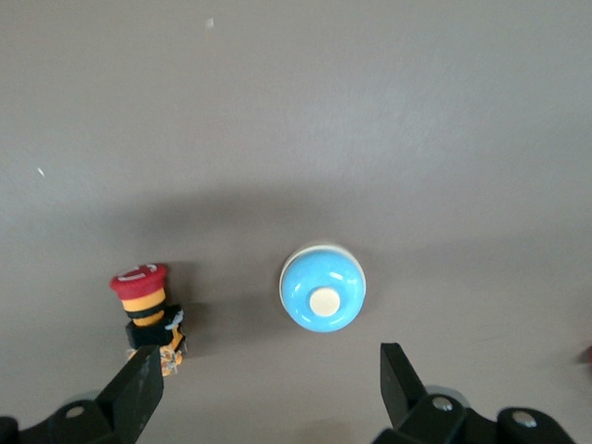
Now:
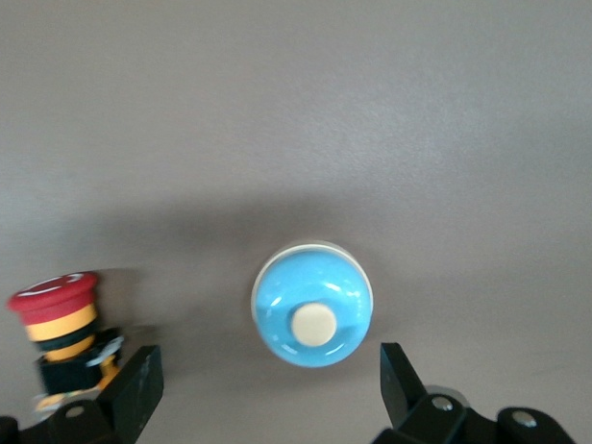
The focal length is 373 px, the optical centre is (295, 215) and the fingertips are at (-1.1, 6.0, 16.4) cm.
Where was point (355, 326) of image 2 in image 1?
[353, 303]
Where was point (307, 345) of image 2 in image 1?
[320, 316]
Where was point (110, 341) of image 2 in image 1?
[176, 313]
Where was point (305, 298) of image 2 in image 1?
[318, 284]
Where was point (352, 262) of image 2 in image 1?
[351, 260]
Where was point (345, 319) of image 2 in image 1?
[346, 298]
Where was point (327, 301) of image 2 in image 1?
[334, 286]
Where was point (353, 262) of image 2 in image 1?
[352, 260]
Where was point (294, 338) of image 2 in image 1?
[311, 311]
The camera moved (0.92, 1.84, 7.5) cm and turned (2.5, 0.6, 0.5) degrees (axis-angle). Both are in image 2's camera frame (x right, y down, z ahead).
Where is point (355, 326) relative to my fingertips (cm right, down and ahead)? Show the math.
Same point in image 1: (353, 303)
Lens distortion: small
With the camera's turn undone = (353, 303) rotated by (-2.5, -0.6, -0.5) degrees = (350, 320)
Disparity in y = 320 - 326 = -6 px, too small to triangulate
Depth ≈ 17.7 cm
Right of the camera = (x - centre x) * depth / focal length = (355 - 295) * 17.7 / 373 = 2.8 cm
Down from the camera = (y - centre y) * depth / focal length = (326 - 215) * 17.7 / 373 = 5.3 cm
Offset = (right, down, depth) - fingertips = (2.8, 5.3, 17.7) - (-1.1, 6.0, 16.4) = (3.9, -0.7, 1.3) cm
If I closed now, would that point be between the fingertips? maybe
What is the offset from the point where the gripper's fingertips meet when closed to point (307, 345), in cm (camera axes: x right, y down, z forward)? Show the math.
Same point in image 1: (320, 316)
Lens distortion: small
With the camera's turn undone = (320, 316) rotated by (-2.5, -0.6, -0.5) degrees = (317, 333)
Disparity in y = 333 - 345 = -12 px
Pixels from centre = 333 - 215 = 118 px
Depth = (focal length * move down - pixels from centre * move ahead) / disparity = (373 * 1.84 - 118 * 7.5) / (-12) = (686.32 - 885) / (-12) = -198.68 / (-12) = 16.6 cm
Right of the camera = (x - centre x) * depth / focal length = (307 - 295) * 16.6 / 373 = 0.5 cm
Down from the camera = (y - centre y) * depth / focal length = (345 - 215) * 16.6 / 373 = 5.8 cm
Offset = (right, down, depth) - fingertips = (0.5, 5.8, 16.6) - (-1.1, 6.0, 16.4) = (1.6, -0.2, 0.2) cm
If I closed now, would that point be between the fingertips? yes
